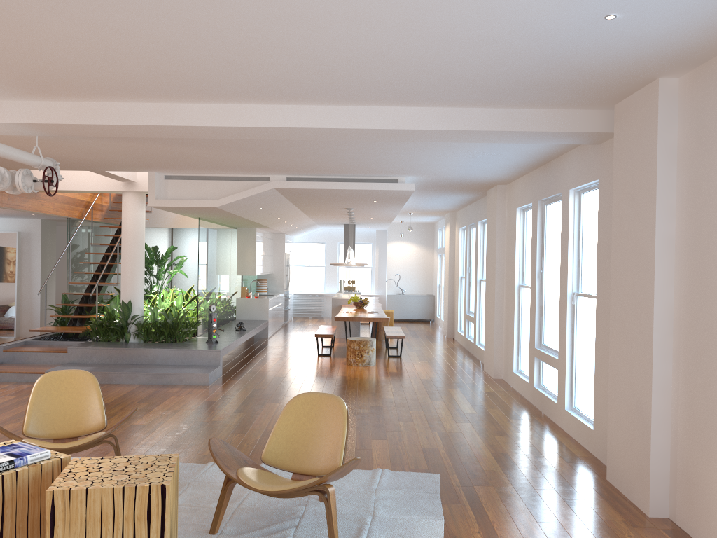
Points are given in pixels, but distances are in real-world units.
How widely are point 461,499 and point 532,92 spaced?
2.84 meters

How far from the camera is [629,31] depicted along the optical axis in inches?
125

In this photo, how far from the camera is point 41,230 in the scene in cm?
1235

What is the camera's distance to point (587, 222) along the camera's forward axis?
5812mm

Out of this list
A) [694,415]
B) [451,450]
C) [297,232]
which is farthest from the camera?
[297,232]

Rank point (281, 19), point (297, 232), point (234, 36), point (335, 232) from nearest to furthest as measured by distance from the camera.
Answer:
1. point (281, 19)
2. point (234, 36)
3. point (297, 232)
4. point (335, 232)

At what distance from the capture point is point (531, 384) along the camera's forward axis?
23.6ft

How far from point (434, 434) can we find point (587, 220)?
2.47 meters

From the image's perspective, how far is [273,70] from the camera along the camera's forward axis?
154 inches

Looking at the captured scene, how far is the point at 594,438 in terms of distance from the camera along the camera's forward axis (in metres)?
5.23

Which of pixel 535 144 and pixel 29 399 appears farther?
pixel 535 144

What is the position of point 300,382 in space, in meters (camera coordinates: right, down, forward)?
(-0.76, 1.49, 8.16)

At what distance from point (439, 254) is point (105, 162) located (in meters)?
10.3

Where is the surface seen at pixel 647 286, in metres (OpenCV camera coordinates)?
(1.88, 0.12, 4.05)

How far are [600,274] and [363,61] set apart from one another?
110 inches

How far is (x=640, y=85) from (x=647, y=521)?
2.81 m

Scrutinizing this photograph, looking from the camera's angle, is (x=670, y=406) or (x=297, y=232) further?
(x=297, y=232)

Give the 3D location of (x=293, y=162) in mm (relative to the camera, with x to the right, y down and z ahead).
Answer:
(-726, -1197, 6963)

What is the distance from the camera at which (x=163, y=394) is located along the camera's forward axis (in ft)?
24.0

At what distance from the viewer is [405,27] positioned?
10.4 feet

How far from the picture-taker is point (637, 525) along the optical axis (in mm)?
3834

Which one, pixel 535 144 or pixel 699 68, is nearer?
pixel 699 68

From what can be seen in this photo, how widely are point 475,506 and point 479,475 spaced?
632 mm
